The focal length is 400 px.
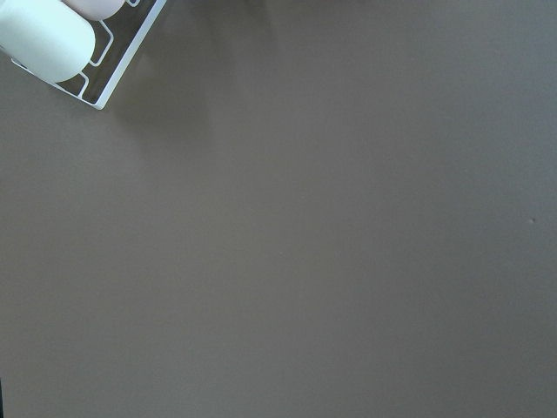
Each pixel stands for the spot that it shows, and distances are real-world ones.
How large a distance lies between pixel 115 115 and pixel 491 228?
435mm

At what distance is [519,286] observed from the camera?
0.41m

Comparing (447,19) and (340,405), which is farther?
(447,19)

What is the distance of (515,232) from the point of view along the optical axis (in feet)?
1.36

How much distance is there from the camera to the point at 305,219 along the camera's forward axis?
43.7 cm

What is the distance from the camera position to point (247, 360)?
42.4 centimetres

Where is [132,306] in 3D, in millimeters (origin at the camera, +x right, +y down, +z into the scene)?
(-160, 104, 444)

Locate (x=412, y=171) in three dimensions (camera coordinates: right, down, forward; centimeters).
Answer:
(14.2, -4.3, 43.2)

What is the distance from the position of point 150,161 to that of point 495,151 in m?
0.38

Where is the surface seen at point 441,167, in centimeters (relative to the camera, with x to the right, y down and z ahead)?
(17.3, -4.6, 43.0)

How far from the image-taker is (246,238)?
441mm

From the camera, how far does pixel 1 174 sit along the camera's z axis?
1.577ft

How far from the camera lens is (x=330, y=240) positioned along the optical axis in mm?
432

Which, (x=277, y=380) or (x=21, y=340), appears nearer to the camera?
(x=277, y=380)

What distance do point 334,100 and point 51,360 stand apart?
0.43 m

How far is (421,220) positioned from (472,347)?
13.5 cm

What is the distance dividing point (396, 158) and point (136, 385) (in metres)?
0.37

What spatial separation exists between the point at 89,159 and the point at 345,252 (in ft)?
1.02

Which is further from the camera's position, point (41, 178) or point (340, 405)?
point (41, 178)

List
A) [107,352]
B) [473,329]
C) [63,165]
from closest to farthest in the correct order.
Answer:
[473,329] → [107,352] → [63,165]

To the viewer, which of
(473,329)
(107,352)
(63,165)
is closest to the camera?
(473,329)

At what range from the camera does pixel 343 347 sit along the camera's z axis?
41.6 centimetres

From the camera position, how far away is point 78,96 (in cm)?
47.0
